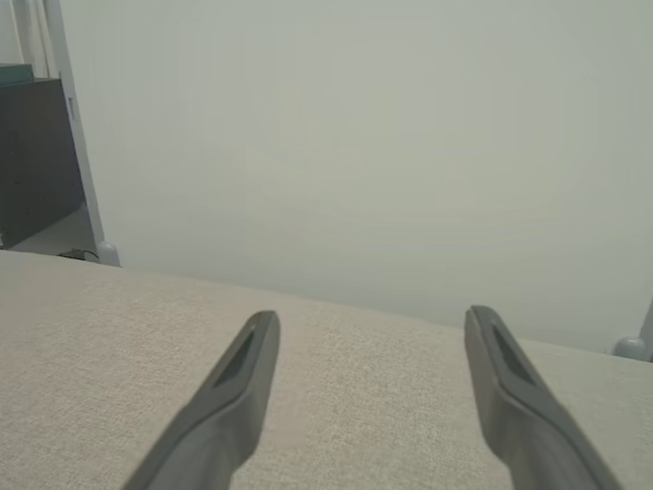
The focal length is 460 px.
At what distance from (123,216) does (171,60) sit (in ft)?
1.034

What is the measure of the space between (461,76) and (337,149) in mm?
204

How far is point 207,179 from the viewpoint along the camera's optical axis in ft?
2.661

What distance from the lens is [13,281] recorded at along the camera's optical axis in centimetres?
50.7

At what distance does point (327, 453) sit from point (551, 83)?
1.756 ft

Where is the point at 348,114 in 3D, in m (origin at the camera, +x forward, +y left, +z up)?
(0.684, -0.033, 0.188)

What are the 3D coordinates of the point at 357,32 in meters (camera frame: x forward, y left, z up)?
(0.636, -0.043, 0.282)

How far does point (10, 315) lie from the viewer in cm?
43.3

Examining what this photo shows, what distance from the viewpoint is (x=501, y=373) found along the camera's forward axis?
0.081m

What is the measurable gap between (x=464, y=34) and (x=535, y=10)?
8.6 centimetres

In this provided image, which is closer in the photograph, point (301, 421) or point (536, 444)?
point (536, 444)

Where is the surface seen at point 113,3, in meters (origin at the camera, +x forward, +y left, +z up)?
(0.738, 0.315, 0.359)

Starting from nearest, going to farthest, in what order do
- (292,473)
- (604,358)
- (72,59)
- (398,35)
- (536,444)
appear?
1. (536,444)
2. (292,473)
3. (604,358)
4. (398,35)
5. (72,59)

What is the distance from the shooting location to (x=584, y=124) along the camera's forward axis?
586 mm

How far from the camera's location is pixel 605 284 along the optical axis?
651 millimetres

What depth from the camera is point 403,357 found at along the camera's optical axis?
1.267 feet

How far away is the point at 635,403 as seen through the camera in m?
0.339

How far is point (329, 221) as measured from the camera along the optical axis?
763 mm

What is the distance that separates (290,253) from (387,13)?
39.8 cm

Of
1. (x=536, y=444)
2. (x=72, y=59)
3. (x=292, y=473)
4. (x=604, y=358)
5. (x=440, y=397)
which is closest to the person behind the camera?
(x=536, y=444)

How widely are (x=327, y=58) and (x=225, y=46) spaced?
6.14 inches

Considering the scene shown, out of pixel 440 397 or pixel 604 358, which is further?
pixel 604 358

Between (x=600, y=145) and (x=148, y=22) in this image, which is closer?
(x=600, y=145)
